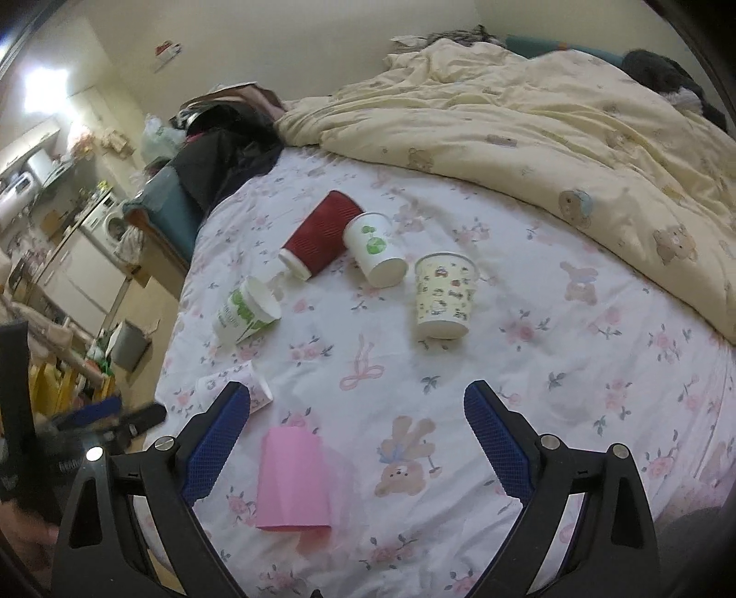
If this photo were turned upside down, which would then appear higher in it: the white floral cup at (259, 386) or the pink cup at (294, 479)?
A. the white floral cup B. the pink cup
Answer:
B
Suppose the lens is sharp at the distance of the pink cup at (294, 479). Is the green leaf blurry from being behind the focus or in front of the focus?
A. behind the focus B. in front of the focus
Answer:
A
If the green-and-white cup at (245, 313) is handed over to where the cream cartoon-print cup at (444, 294) sits, which way does it travel in the image, left or right?
A. right B. left
Answer:
A
Cropping away the upper part of the picture bit by bit, which of the green leaf or the pink cup at (294, 479) is the last to remain?
A. the green leaf B. the pink cup
Answer:
B
To nest the white floral cup at (259, 386) onto the cream cartoon-print cup at (444, 294), which horizontal direction must the white floral cup at (259, 386) move as the camera sees it: right or left?
A. left B. right
Answer:
B
Does a leftward nudge carry the green-and-white cup at (245, 313) toward the centre or away from the centre of the image?
A. away from the centre B. toward the centre
Answer:
A
